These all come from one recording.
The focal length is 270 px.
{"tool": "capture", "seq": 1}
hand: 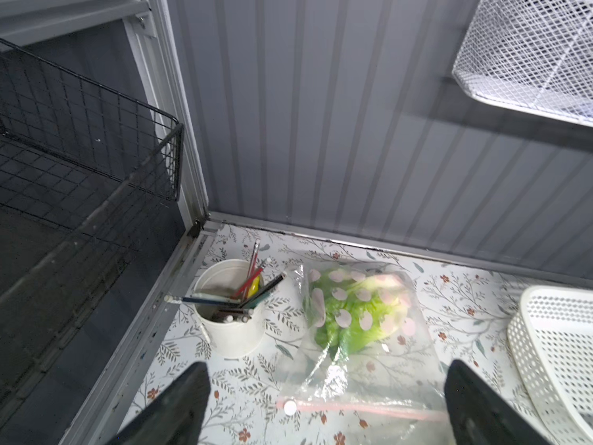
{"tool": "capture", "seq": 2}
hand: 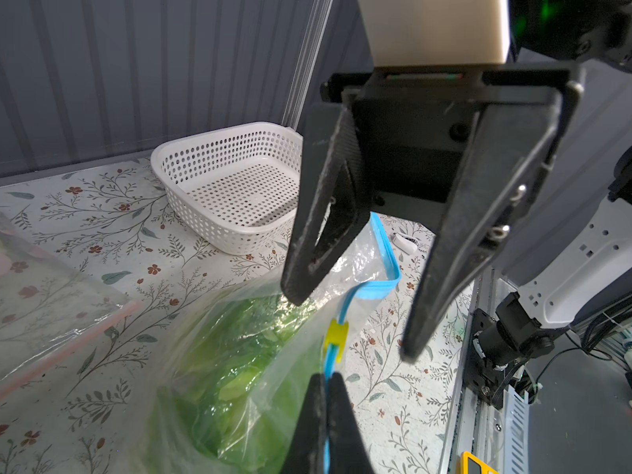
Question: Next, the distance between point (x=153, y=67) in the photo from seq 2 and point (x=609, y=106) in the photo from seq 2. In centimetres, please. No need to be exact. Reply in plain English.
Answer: As the crow flies, point (x=153, y=67) in the photo from seq 2 to point (x=609, y=106) in the photo from seq 2 is 88 centimeters.

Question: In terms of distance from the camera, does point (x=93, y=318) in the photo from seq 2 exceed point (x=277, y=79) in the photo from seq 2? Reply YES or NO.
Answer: NO

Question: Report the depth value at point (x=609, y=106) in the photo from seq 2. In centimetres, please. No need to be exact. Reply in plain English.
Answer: Relative to the camera, point (x=609, y=106) in the photo from seq 2 sits at a depth of 50 centimeters.

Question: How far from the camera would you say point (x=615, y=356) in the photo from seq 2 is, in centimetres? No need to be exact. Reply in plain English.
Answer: The distance between the lens and point (x=615, y=356) in the photo from seq 2 is 65 centimeters.

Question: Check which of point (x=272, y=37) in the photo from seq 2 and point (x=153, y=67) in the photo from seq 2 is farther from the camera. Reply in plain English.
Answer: Seen from the camera, of point (x=272, y=37) in the photo from seq 2 and point (x=153, y=67) in the photo from seq 2 the further one is point (x=272, y=37) in the photo from seq 2.

